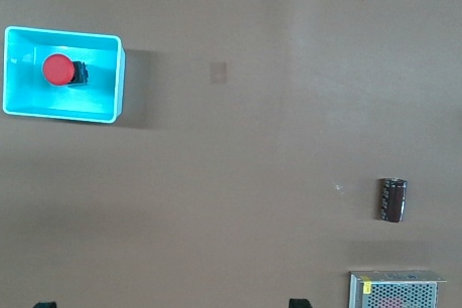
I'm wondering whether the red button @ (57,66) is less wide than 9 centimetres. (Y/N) Y.
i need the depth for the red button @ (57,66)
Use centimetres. 47.5 centimetres.
